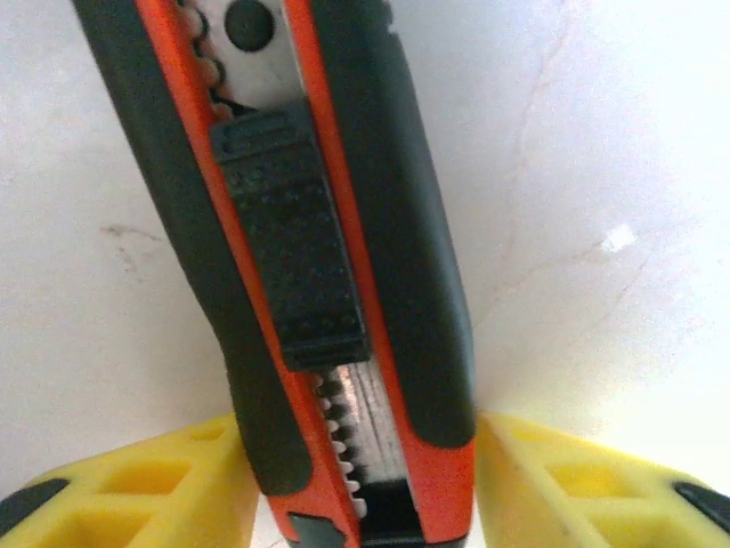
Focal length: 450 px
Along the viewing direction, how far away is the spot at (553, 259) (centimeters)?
7.0 cm
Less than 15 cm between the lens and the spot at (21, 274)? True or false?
true
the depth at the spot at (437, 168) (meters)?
0.063 m
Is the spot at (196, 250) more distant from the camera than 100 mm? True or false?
false
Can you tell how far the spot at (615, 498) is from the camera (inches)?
2.4 in
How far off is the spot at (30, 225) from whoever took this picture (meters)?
0.070 m
